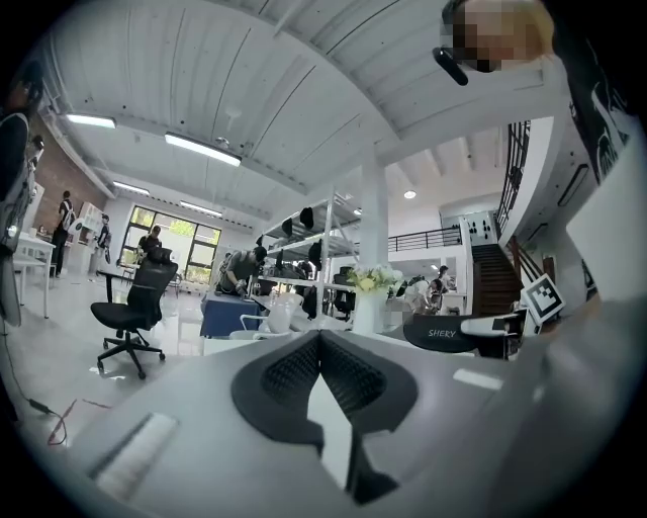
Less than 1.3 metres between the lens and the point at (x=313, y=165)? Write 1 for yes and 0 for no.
0
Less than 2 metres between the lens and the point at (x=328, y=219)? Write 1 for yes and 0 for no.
1
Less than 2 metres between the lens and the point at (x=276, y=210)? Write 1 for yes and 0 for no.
0
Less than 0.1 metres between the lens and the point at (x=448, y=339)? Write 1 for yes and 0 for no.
0
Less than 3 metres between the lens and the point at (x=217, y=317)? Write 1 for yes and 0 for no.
1
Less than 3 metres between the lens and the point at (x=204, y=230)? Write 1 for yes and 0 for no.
0
